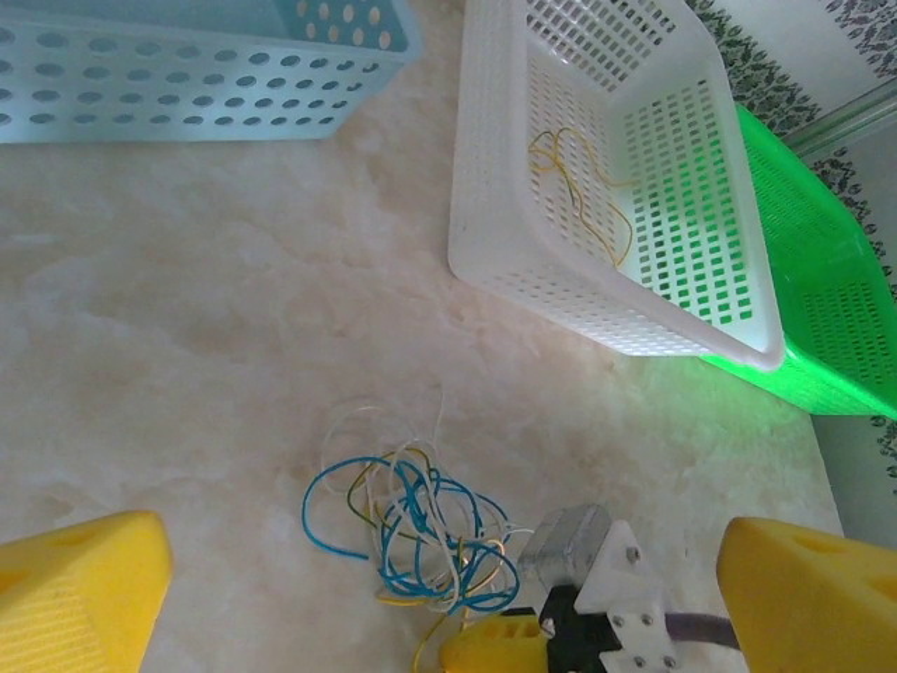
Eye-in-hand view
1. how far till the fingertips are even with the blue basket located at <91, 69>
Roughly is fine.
roughly 15 cm
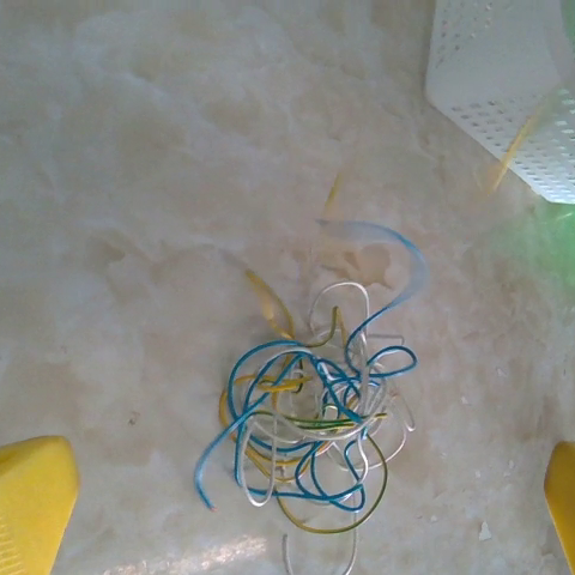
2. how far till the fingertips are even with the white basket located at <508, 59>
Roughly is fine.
roughly 21 cm
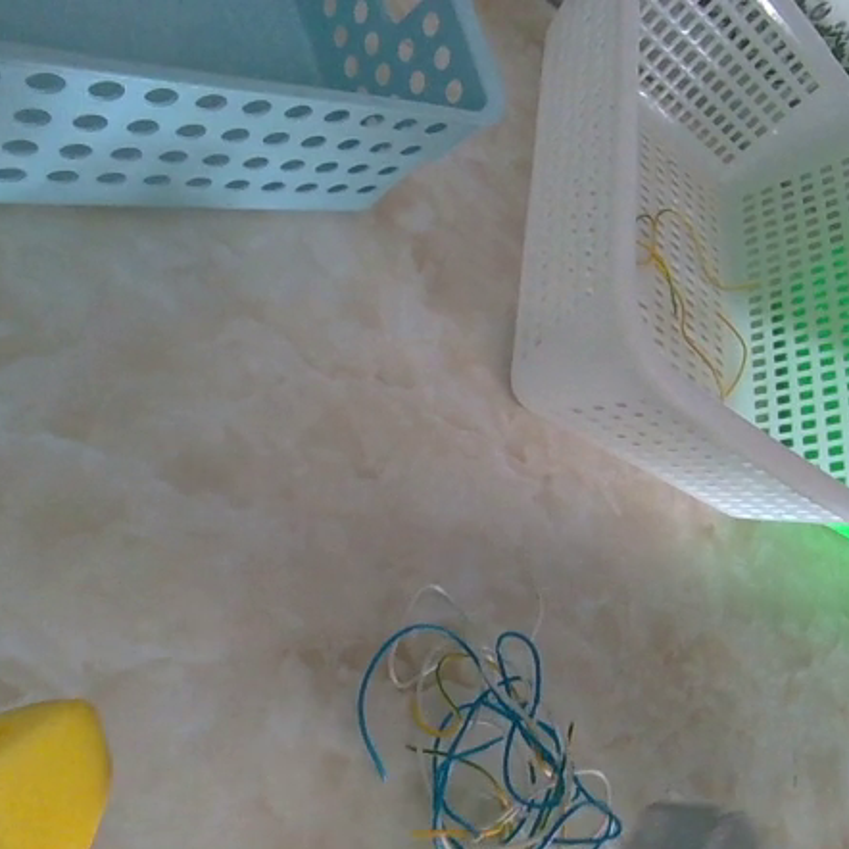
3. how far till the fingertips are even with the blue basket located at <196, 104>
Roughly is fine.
roughly 17 cm
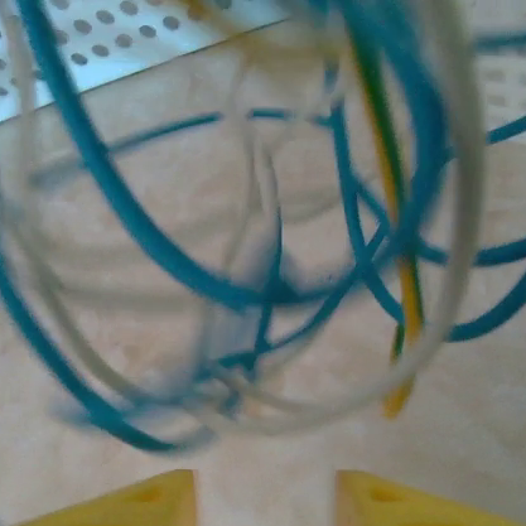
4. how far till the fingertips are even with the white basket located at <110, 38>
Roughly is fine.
roughly 23 cm
